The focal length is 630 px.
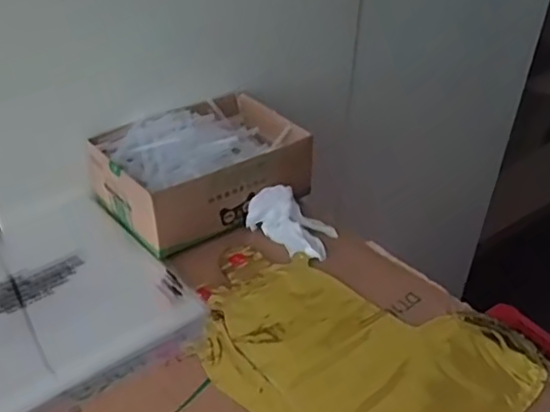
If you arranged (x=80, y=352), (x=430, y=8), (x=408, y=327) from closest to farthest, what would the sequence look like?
(x=408, y=327) < (x=80, y=352) < (x=430, y=8)

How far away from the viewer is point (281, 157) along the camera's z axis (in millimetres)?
607

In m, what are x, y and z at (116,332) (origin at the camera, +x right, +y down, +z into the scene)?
(-0.172, 0.138, 0.693)

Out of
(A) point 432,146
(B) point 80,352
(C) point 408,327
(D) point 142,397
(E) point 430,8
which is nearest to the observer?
(D) point 142,397

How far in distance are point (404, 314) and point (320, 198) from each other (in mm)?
401

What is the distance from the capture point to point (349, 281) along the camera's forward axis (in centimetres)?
56.1

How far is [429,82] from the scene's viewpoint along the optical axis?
1251mm

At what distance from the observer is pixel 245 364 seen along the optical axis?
0.486 m

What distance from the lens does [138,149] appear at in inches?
23.61

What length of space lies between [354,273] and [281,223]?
3.46 inches

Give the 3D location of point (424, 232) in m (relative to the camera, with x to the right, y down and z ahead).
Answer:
(0.339, 0.060, 1.426)

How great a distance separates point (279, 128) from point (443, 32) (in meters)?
0.660

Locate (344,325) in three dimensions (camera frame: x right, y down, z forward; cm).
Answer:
(5.8, 9.9, 52.1)

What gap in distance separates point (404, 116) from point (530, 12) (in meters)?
0.334

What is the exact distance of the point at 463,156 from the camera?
1297mm

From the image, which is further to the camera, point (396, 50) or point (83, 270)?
point (396, 50)

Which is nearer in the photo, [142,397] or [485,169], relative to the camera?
[142,397]

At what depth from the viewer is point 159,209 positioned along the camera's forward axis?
0.549 meters

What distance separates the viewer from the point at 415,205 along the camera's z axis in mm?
1409

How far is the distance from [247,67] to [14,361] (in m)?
0.475

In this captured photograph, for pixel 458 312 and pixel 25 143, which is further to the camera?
pixel 25 143

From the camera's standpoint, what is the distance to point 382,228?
1466mm

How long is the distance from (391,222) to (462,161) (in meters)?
0.230
